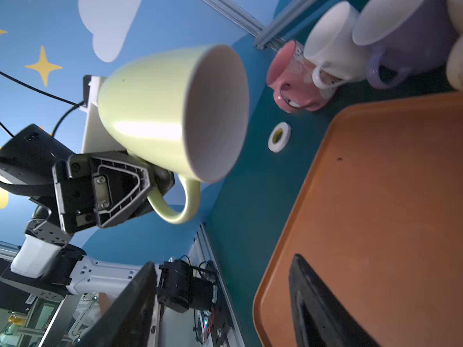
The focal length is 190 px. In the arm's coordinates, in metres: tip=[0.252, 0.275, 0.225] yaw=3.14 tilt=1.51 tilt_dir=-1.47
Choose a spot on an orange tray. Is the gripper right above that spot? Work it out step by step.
Orange tray: at (387, 225)
Where the gripper would land: below the picture
Error right in the picture: about 0.027 m
Error up in the picture: about 0.093 m
Picture right, in the arm's axes = (cos(yaw), sin(yaw)) = (cos(3.14), sin(3.14)) = (-1.000, 0.002)
Picture up, in the arm's axes = (-sin(yaw), cos(yaw)) = (-0.002, -1.000)
Move = error right * picture right + error up * picture up = 0.027 * (-1.000, 0.002) + 0.093 * (-0.002, -1.000) = (-0.027, -0.093) m
New position = tip + move = (0.252, 0.275) + (-0.027, -0.093) = (0.225, 0.182) m
Distance to move = sqrt((-0.027)^2 + (-0.093)^2) = 0.097 m
Lined up (within 0.02 m)? 0.097 >= 0.02, so no
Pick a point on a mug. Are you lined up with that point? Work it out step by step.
Mug: at (407, 33)
Where the gripper would land: below the picture
Error right in the picture: about 0.185 m
Error up in the picture: about 0.206 m
Picture right, in the arm's axes = (cos(yaw), sin(yaw)) = (cos(3.14), sin(3.14)) = (-1.000, 0.002)
Picture up, in the arm's axes = (-sin(yaw), cos(yaw)) = (-0.002, -1.000)
Move = error right * picture right + error up * picture up = 0.185 * (-1.000, 0.002) + 0.206 * (-0.002, -1.000) = (-0.185, -0.206) m
New position = tip + move = (0.252, 0.275) + (-0.185, -0.206) = (0.067, 0.069) m
Distance to move = sqrt((-0.185)^2 + (-0.206)^2) = 0.277 m
Lined up (within 0.02 m)? 0.277 >= 0.02, so no
